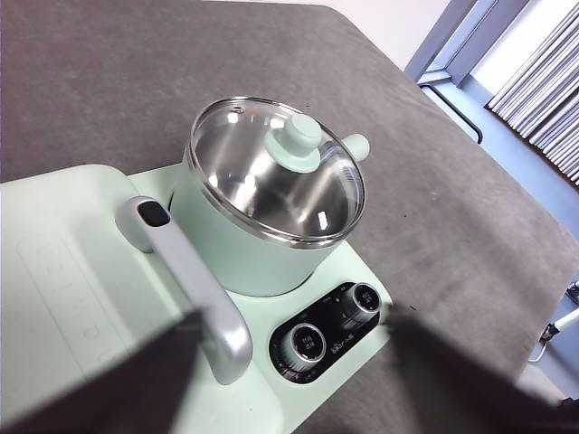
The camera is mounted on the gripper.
**Which of these is tinier in real life, the lid or the knob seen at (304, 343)?**
The knob.

**How must the knob seen at (304, 343) translate in the camera frame (left/right, up/down, forward/back) to arrive where the lid seen at (274, 169) is? In centimeters, please.**
2.3 cm to the left, then 13.8 cm up, then 1.0 cm back.

